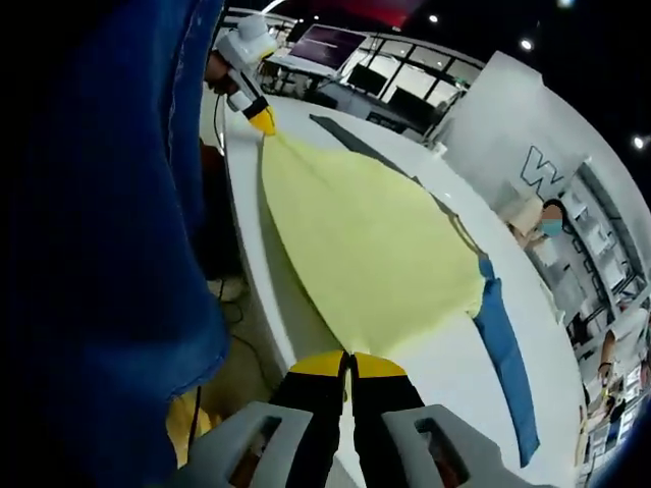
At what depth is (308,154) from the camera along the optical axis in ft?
1.19

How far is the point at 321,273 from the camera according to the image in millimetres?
208

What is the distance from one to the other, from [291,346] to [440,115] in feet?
10.27

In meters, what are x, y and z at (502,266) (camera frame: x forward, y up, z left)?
(0.464, -0.056, -0.501)

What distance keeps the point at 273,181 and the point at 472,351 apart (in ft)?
1.15

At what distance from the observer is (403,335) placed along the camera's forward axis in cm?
19.2

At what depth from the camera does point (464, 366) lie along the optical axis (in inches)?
7.64

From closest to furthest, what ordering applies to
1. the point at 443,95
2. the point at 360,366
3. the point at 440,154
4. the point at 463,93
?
the point at 360,366 → the point at 440,154 → the point at 463,93 → the point at 443,95

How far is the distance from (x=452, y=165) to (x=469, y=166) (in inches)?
9.30

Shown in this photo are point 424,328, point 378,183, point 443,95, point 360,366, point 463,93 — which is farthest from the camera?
point 443,95

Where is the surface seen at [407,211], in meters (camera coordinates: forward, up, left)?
(0.368, 0.060, -0.145)

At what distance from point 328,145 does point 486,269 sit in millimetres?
440

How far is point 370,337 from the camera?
18.1 cm

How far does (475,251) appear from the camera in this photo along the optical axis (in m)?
0.40

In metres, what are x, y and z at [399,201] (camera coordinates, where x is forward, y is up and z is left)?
(0.382, 0.081, -0.137)

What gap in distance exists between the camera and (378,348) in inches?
6.90

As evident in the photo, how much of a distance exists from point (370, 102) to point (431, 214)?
2207 millimetres

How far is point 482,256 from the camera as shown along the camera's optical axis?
40.3cm

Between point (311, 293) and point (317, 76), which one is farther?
point (317, 76)

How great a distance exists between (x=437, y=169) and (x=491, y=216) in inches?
13.84

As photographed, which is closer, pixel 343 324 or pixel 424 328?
pixel 343 324

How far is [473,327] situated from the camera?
9.64 inches

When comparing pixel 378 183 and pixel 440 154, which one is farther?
pixel 440 154
